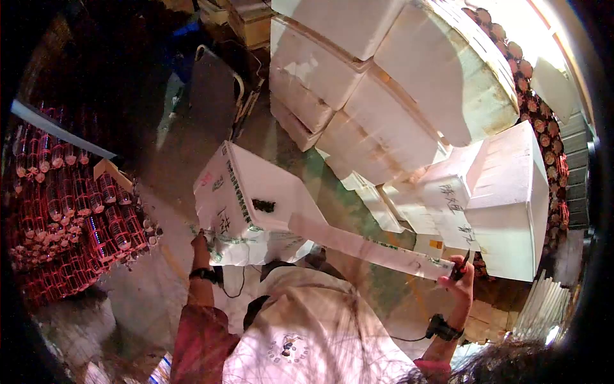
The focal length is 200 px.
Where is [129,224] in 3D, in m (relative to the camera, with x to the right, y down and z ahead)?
(-1.308, 0.274, 1.050)

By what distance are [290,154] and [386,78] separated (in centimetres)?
100.1

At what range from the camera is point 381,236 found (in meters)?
1.551

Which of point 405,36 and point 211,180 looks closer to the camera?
point 405,36

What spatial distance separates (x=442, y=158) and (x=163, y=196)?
5.668 ft

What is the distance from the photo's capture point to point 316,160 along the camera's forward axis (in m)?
1.458

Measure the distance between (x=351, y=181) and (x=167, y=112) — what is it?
1.600m

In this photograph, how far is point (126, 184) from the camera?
1.098 meters

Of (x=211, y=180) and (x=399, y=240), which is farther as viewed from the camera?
(x=399, y=240)

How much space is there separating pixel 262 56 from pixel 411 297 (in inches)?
92.97

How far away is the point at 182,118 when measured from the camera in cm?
125.8

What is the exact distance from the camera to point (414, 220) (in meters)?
1.110

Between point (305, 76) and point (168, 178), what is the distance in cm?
120.7

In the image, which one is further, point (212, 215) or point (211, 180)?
point (211, 180)

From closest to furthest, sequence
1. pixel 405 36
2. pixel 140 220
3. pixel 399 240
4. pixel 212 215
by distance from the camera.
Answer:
pixel 405 36, pixel 212 215, pixel 140 220, pixel 399 240

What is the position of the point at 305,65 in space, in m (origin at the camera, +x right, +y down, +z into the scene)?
(0.017, -0.511, 0.703)

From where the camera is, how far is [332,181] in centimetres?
150.1

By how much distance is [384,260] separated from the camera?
0.373 m

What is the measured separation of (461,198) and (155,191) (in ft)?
6.216

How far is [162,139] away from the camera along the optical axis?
1253 mm

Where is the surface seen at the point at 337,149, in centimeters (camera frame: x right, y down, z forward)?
(22.2, -24.0, 119.2)

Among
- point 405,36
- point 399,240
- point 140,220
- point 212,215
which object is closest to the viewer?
point 405,36

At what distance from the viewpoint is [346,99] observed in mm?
744
